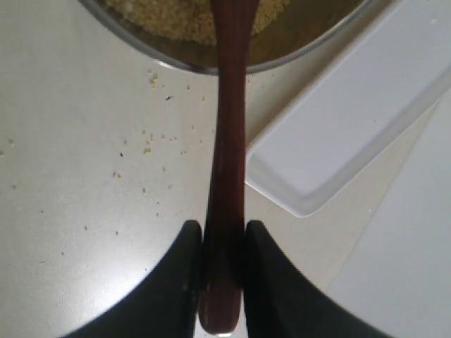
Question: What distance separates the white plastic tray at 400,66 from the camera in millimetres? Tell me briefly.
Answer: The range from the camera to the white plastic tray at 400,66 is 306 mm.

